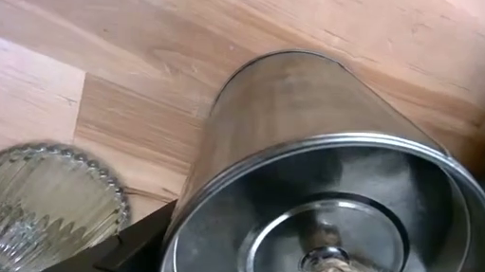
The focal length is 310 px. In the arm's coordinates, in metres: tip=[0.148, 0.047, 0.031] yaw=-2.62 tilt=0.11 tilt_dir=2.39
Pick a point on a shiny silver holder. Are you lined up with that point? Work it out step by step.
Shiny silver holder: pixel (326, 229)
Spot straight below the gripper: (314, 206)
Gap right in the picture ≈ 0.001 m
Gap up in the picture ≈ 0.009 m (measured parallel to the ground, though from here the point appears below the landing spot)
Picture right, in the arm's axes = (cos(yaw), sin(yaw)) = (cos(-2.62), sin(-2.62)) = (-0.867, -0.498)
Picture up, in the arm's axes = (-sin(yaw), cos(yaw)) = (0.498, -0.867)
Move = gap right · picture right + gap up · picture up = 0.001 · (-0.867, -0.498) + 0.009 · (0.498, -0.867) = (0.004, -0.008) m
Target = tip + move = (0.148, 0.047) + (0.004, -0.008) = (0.152, 0.039) m
Distance to move = √(0.004² + (-0.008)²) = 0.009 m
Lined up (within 0.02 m)? 0.009 < 0.02, so yes
